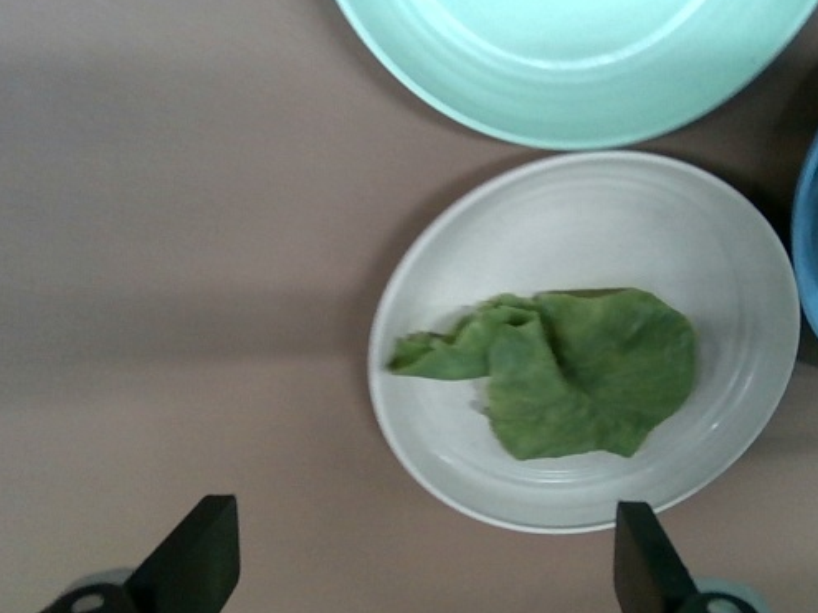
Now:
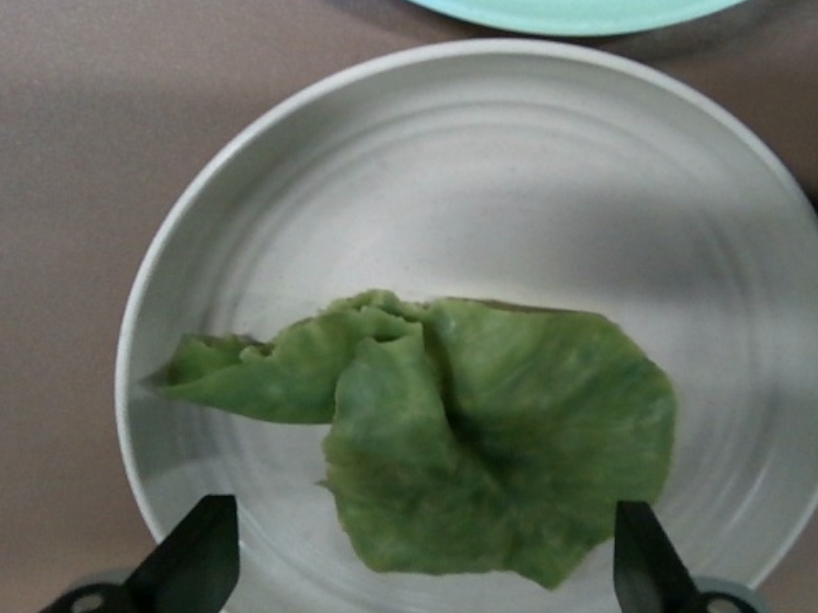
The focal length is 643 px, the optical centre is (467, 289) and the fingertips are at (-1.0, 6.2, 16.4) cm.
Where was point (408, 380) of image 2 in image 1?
[533, 345]
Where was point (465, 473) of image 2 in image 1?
[571, 394]
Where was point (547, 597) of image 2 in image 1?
[626, 462]
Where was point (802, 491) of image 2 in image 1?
[778, 377]
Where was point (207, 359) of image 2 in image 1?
[413, 350]
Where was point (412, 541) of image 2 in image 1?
[541, 438]
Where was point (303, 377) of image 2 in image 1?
[471, 352]
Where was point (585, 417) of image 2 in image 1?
[640, 351]
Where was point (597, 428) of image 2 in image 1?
[647, 357]
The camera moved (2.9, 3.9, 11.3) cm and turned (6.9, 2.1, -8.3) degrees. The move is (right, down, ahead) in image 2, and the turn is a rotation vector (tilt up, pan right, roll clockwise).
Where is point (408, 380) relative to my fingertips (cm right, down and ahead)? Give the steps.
In image 1: (533, 345)
Lens distortion: small
Without the rotation = (533, 345) rotated by (-6.9, -2.1, 8.3) degrees = (496, 431)
Shift in x = 496 − 408 = 88 px
Pixels from centre = 496 − 467 = 29 px
Depth = (focal length × move right − pixels from centre × move ahead) / shift = (643 × 2.9 − 29 × 11.3) / 88 = (1864.7 − 327.7) / 88 = 1537 / 88 = 17.5 cm
Right of the camera = (x − centre x) × depth / focal length = (408 − 467) × 17.5 / 643 = -1.6 cm
Down from the camera = (y − centre y) × depth / focal length = (380 − 289) × 17.5 / 643 = 2.5 cm
Offset = (right, down, depth) − fingertips = (-1.6, 2.5, 17.5) − (-1.0, 6.2, 16.4) = (-0.6, -3.7, 1.1) cm
Would the fingertips close on that exact spot? no
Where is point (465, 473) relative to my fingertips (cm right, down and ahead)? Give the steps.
In image 1: (571, 394)
Lens distortion: small
Without the rotation = (571, 394) rotated by (-6.9, -2.1, 8.3) degrees = (527, 487)
Shift in x = 527 − 465 = 62 px
Pixels from centre = 527 − 467 = 60 px
Depth = (focal length × move right − pixels from centre × move ahead) / shift = (643 × 2.9 − 60 × 11.3) / 62 = (1864.7 − 678) / 62 = 1186.7 / 62 = 19.1 cm
Right of the camera = (x − centre x) × depth / focal length = (465 − 467) × 19.1 / 643 = -0.1 cm
Down from the camera = (y − centre y) × depth / focal length = (473 − 289) × 19.1 / 643 = 5.5 cm
Offset = (right, down, depth) − fingertips = (-0.1, 5.5, 19.1) − (-1.0, 6.2, 16.4) = (0.9, -0.7, 2.7) cm
Would the fingertips close on that exact spot? no
